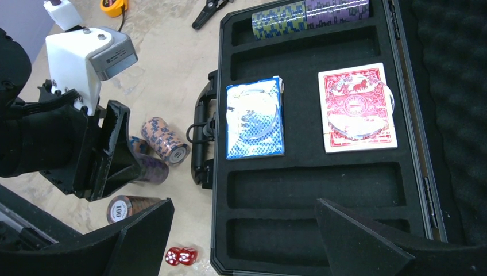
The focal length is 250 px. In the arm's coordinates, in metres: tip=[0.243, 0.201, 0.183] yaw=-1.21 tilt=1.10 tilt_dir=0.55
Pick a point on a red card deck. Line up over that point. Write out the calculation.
Red card deck: at (355, 94)
Going straight down, the gripper lands at: (285, 212)
Gap right in the picture ~ 0.081 m
Gap up in the picture ~ 0.112 m
Picture right, in the arm's axes = (cos(yaw), sin(yaw)) = (cos(-1.21), sin(-1.21)) = (0.353, -0.936)
Picture up, in the arm's axes = (-sin(yaw), cos(yaw)) = (0.936, 0.353)
Move = gap right * picture right + gap up * picture up = 0.081 * (0.353, -0.936) + 0.112 * (0.936, 0.353) = (0.133, -0.036) m
Target = tip + move = (0.243, 0.201) + (0.133, -0.036) = (0.376, 0.165) m
Length of the move = sqrt(0.133**2 + (-0.036)**2) = 0.138 m
Lined up already (within 0.02 m)? 0.138 >= 0.02, so no
